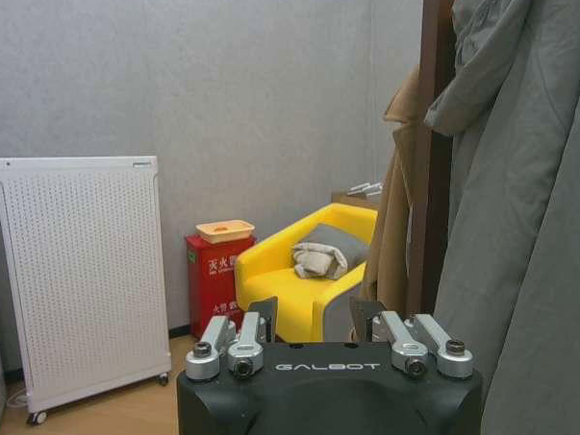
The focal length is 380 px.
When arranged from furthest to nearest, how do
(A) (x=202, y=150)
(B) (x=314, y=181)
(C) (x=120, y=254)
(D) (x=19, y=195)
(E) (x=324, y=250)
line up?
1. (B) (x=314, y=181)
2. (A) (x=202, y=150)
3. (E) (x=324, y=250)
4. (C) (x=120, y=254)
5. (D) (x=19, y=195)

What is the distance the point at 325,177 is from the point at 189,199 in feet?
2.575

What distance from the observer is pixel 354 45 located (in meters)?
2.102

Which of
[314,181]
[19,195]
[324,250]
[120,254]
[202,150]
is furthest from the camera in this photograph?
[314,181]

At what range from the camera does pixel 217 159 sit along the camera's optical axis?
6.397 feet

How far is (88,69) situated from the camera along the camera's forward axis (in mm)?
1563

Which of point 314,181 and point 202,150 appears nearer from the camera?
point 202,150

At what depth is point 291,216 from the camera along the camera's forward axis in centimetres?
221.4

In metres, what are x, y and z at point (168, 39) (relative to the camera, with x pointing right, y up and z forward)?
(-0.546, 0.803, 1.725)

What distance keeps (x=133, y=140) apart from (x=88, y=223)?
1.800 ft

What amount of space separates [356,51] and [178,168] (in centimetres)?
116.8

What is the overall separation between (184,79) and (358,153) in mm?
1054

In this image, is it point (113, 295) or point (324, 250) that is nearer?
point (113, 295)

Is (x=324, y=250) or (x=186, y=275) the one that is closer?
(x=324, y=250)

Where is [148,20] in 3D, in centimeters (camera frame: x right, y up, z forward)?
(-61.3, 85.7, 166.1)

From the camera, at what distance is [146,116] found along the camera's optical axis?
5.651ft

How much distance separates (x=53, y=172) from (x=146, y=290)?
1.717 ft

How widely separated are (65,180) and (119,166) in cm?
17.3

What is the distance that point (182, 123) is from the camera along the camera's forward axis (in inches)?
71.64

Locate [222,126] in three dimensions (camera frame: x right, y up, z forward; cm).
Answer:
(-34.1, 46.5, 194.4)

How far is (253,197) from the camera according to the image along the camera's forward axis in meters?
2.091

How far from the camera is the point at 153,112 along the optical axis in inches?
68.36

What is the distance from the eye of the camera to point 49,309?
1.261m
